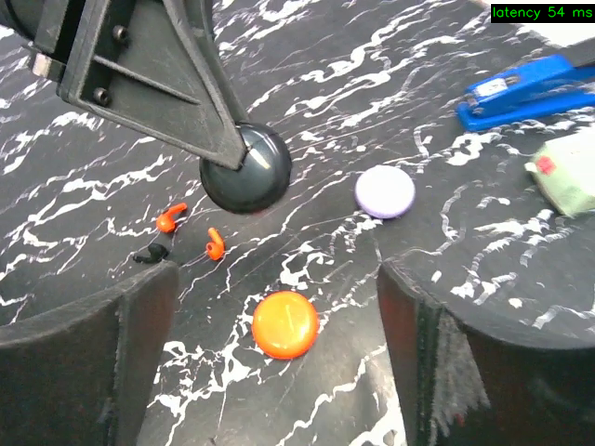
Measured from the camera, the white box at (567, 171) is 28.2 centimetres away.
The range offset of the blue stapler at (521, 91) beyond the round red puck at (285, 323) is 6.2 centimetres.
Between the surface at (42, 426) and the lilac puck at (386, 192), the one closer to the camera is the surface at (42, 426).
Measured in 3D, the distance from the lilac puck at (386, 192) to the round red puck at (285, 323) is 13.7 centimetres.
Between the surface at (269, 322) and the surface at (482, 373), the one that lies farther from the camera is the surface at (269, 322).
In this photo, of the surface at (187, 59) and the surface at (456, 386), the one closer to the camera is the surface at (456, 386).
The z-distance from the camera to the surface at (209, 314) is 29.8 centimetres.
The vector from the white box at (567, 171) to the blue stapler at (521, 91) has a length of 9.1 centimetres.
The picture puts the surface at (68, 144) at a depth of 40.9 centimetres.
